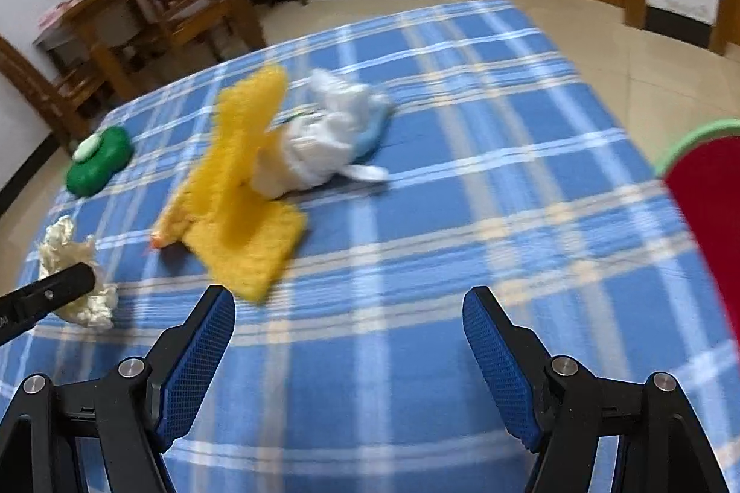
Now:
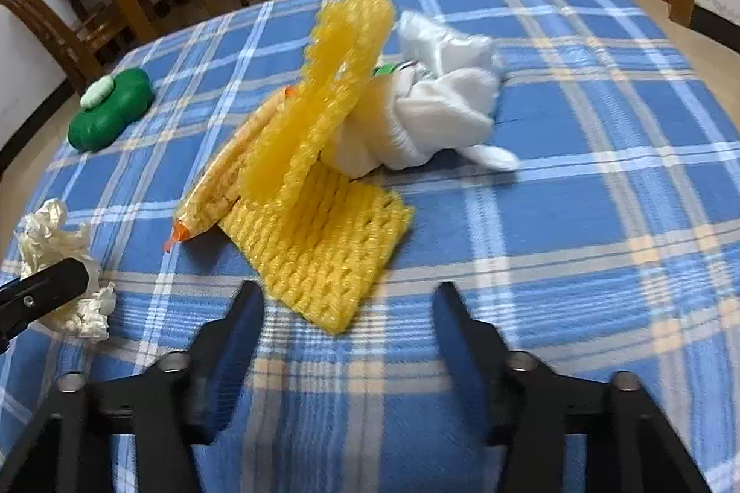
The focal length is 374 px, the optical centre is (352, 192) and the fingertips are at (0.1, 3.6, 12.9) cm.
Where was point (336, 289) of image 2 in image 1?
[253, 274]
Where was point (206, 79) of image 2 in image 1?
[174, 133]
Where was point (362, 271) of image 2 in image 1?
[270, 261]
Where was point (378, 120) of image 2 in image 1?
[279, 156]
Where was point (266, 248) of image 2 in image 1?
[211, 251]
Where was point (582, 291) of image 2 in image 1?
[435, 262]
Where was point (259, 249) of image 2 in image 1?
[207, 252]
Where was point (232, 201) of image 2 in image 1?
[191, 221]
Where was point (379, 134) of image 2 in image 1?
[281, 166]
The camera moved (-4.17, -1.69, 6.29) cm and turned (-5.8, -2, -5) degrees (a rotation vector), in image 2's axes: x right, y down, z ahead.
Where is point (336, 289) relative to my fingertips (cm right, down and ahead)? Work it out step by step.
Match in image 1: (253, 274)
Lens distortion: small
Without the rotation = (253, 274) rotated by (5.8, 2, 5) degrees = (263, 226)
Disparity in x = 263 - 336 = -73 px
Pixels from centre = 263 - 352 = -89 px
Depth = (focal length * move right - pixels from centre * move ahead) / disparity = (374 * (-4.17) - (-89) * 6.29) / (-73) = (-1559.58 - (-559.81)) / (-73) = -999.77 / (-73) = 13.7 cm
Right of the camera = (x - centre x) * depth / focal length = (336 - 352) * 13.7 / 374 = -0.6 cm
Down from the camera = (y - centre y) * depth / focal length = (289 - 192) * 13.7 / 374 = 3.6 cm
From the fingertips = (right, down, depth) - fingertips = (-0.6, 3.6, 13.7) - (0.1, 3.6, 12.9) = (-0.7, 0.0, 0.8) cm
Would the fingertips close on that exact spot? maybe
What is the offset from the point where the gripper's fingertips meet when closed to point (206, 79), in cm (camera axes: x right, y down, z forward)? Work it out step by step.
Match in image 1: (174, 133)
Lens distortion: too large to triangulate
Estimated depth: about 27.9 cm
Right of the camera: about -12.0 cm
Down from the camera: about -9.3 cm
From the fingertips = (right, down, depth) - fingertips = (-12.0, -9.3, 27.9) - (0.1, 3.6, 12.9) = (-12.1, -12.9, 15.0) cm
Would the fingertips close on that exact spot? no
